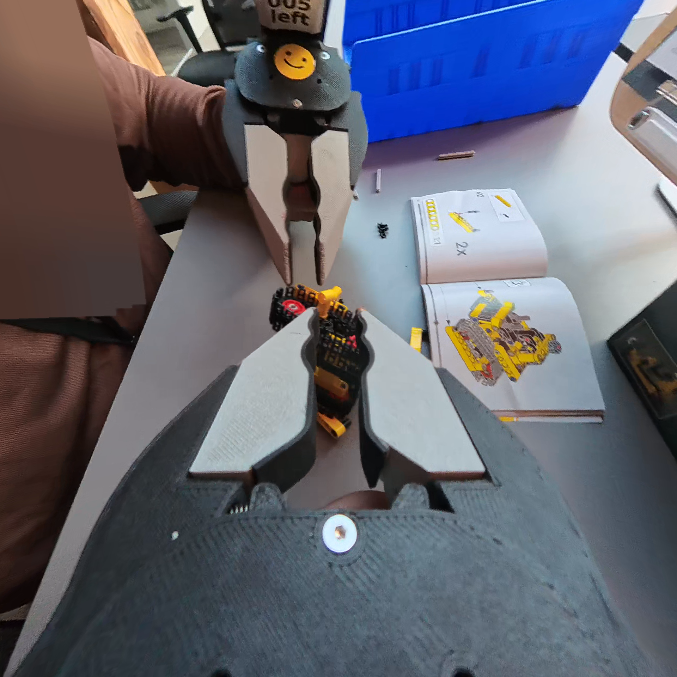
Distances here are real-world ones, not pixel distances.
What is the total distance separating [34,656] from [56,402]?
23.6cm

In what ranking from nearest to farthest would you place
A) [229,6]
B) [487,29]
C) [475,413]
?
[475,413] < [487,29] < [229,6]

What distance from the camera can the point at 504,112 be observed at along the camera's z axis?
349 millimetres

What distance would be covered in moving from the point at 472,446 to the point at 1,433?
0.268 metres

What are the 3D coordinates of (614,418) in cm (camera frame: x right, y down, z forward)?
(17.4, 5.0, 17.9)

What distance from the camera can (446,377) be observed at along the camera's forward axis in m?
0.092

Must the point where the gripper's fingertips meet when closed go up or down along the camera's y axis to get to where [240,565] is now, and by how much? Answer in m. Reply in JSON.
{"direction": "down", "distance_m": 0.051}

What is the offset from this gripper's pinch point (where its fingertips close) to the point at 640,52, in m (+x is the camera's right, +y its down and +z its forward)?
(0.238, -0.212, 0.071)

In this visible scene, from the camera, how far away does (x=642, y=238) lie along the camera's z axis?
0.789ft

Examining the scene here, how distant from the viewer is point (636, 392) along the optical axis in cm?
18.3

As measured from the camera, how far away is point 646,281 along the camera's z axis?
0.221 meters

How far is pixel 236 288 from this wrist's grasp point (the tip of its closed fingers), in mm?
173

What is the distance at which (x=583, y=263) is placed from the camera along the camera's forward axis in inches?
9.37

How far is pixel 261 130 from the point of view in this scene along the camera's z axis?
0.179 meters

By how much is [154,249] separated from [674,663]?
18.59 inches

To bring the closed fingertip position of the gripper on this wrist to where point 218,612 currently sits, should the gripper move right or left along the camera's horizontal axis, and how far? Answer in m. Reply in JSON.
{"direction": "left", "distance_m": 0.017}

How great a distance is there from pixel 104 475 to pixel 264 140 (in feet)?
0.859

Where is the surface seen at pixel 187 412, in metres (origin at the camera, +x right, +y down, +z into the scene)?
(-0.041, 0.020, 0.078)

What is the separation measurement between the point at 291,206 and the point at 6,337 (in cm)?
22.2

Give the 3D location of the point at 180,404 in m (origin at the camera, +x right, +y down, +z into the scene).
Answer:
(-0.129, 0.054, 0.232)

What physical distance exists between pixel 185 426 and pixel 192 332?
21.8cm

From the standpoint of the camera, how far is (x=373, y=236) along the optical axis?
0.961 feet

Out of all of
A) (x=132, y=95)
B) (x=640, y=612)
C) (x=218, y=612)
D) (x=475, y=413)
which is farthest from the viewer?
(x=132, y=95)

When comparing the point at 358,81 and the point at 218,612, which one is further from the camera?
the point at 358,81

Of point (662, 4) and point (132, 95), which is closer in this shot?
point (132, 95)

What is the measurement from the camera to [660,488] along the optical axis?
0.520ft
